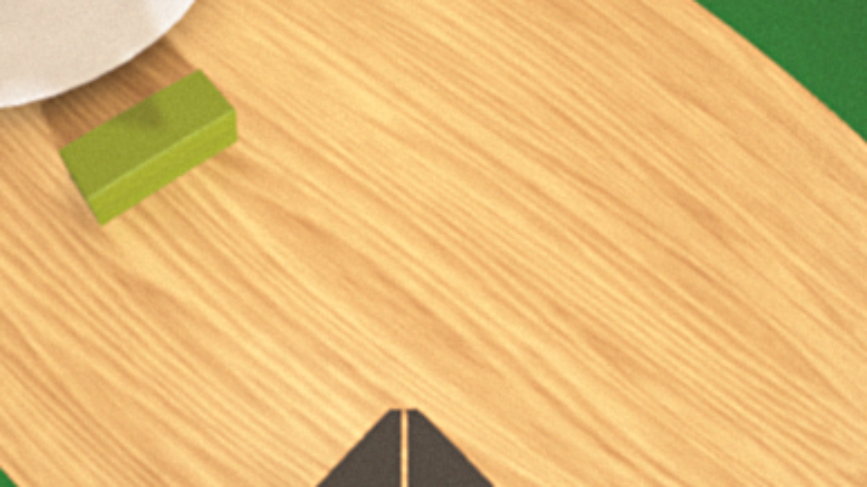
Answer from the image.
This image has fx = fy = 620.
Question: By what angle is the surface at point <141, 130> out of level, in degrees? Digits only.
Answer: 0

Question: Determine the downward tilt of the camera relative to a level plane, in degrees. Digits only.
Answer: 61

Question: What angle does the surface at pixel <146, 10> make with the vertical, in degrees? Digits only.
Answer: 75

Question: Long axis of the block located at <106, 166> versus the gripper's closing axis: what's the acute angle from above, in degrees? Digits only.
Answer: 42

